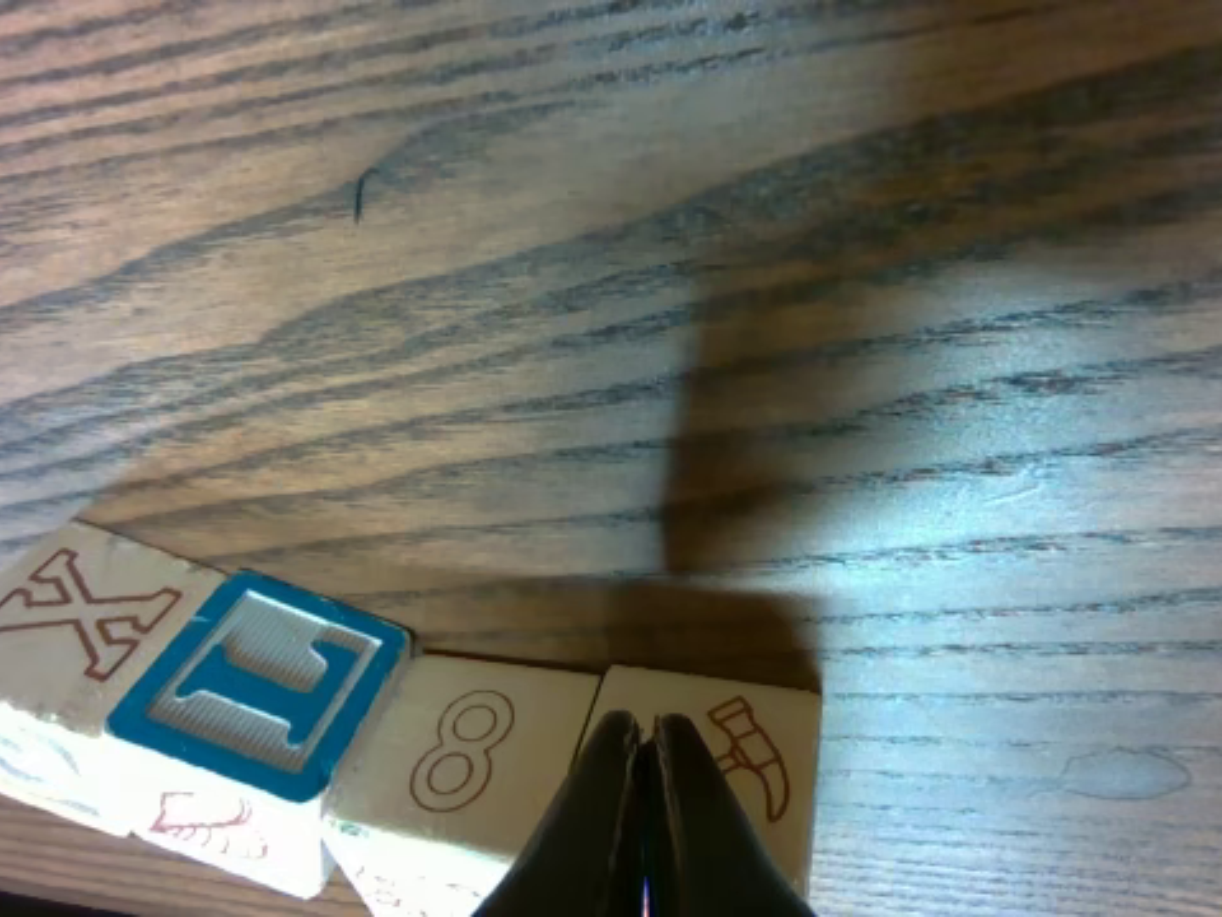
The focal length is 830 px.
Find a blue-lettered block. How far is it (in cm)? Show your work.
Position in the image: (232, 724)
Edge pixels: (195, 857), (295, 587)
Apparent size = √((295 - 195)² + (857 - 587)²) = 288 px
Actual size ≈ 4.0 cm
Distance = focal length × actual size / apparent size = 830 × 4.0 / 288 = 11.5 cm
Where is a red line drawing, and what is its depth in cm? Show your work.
Position in the image: (754, 755)
Edge pixels: (715, 705), (783, 813)
Apparent size = √((783 - 715)² + (813 - 705)²) = 128 px
Actual size ≈ 1.6 cm
Distance = focal length × actual size / apparent size = 830 × 1.6 / 128 = 10.4 cm
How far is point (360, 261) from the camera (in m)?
0.089
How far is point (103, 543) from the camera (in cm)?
12.8
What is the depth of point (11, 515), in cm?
13.5
